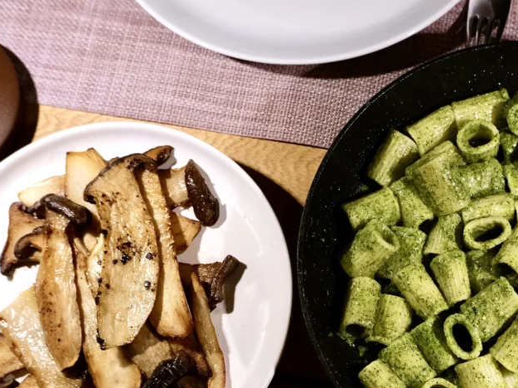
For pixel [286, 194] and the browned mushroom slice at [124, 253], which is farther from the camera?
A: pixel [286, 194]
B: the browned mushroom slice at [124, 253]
A: pixel [286, 194]
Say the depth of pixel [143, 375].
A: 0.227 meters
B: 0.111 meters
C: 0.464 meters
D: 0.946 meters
C: 0.464 meters
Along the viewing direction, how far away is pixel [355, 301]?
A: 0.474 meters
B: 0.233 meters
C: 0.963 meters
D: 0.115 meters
A: 0.474 meters
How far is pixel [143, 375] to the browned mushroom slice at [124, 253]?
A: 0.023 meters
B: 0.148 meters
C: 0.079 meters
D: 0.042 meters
C: 0.079 meters
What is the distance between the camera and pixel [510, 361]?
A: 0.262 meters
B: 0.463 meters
B: 0.463 meters
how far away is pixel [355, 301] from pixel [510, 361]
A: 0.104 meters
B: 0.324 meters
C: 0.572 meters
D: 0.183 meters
A: 0.104 meters
